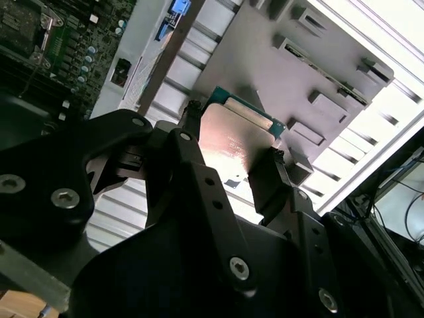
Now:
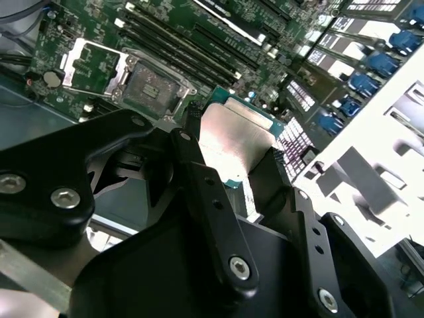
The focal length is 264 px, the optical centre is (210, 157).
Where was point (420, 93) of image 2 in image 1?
[314, 20]
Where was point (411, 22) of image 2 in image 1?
out of view
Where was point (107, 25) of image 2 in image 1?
out of view
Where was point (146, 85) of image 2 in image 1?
[3, 13]
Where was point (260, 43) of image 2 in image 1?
out of view
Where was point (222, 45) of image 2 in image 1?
out of view
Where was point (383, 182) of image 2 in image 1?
hidden
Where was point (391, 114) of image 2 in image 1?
[287, 47]
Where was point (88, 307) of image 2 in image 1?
on the gripper
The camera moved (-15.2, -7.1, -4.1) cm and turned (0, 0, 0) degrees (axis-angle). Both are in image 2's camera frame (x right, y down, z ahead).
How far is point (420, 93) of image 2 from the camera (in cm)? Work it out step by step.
Match in image 1: (314, 20)
Lens distortion: small
Without the rotation = (314, 20) rotated by (0, 0, 0) degrees = (314, 20)
Shift in x = 314 - 420 = -106 px
Pixels from centre = 314 - 210 = 104 px
Depth = (focal length · move right - pixels from centre · move ahead) / shift = (264 · (-15.2) - 104 · (-4.1)) / (-106) = (-4012.8 - (-426.4)) / (-106) = -3586.4 / (-106) = 33.8 cm
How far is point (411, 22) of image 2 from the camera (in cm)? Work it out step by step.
Match in image 1: out of view, so can't triangulate
Depth by eye ≈ 20.2 cm
